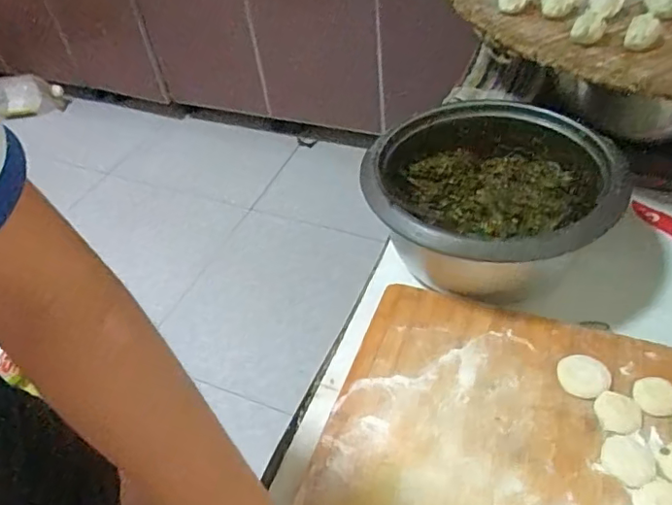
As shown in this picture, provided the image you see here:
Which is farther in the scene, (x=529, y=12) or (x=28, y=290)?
(x=529, y=12)

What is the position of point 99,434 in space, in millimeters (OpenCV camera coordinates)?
(-140, 107, 331)

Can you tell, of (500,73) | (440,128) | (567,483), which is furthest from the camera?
(500,73)

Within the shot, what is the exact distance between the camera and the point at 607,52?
570 mm

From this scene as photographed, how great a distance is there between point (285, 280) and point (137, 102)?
1.137 m

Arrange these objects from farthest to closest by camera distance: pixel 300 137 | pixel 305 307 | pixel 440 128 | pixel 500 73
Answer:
pixel 300 137 > pixel 305 307 > pixel 500 73 > pixel 440 128

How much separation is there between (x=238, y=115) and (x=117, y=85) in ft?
1.814

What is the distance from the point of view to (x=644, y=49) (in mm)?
560

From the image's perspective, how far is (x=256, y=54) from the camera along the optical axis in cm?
192.0

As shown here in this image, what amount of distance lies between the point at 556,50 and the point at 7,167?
522 mm

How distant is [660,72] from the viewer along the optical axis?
0.533 metres

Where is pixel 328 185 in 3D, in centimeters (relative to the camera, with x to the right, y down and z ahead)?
(-2.4, -21.9, 182.4)

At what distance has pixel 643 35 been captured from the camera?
0.555 m

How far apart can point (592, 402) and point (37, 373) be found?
418mm

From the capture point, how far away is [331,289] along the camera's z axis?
1595 mm

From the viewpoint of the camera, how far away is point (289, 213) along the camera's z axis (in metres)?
1.802

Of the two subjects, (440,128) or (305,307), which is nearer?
(440,128)

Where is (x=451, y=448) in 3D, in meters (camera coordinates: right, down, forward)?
(0.095, 0.162, 0.463)

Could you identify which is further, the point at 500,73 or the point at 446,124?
the point at 500,73

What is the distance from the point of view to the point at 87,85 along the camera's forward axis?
7.527 feet

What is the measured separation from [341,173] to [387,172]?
1.221 metres

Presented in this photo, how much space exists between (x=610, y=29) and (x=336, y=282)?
1112mm

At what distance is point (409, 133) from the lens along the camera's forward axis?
641mm
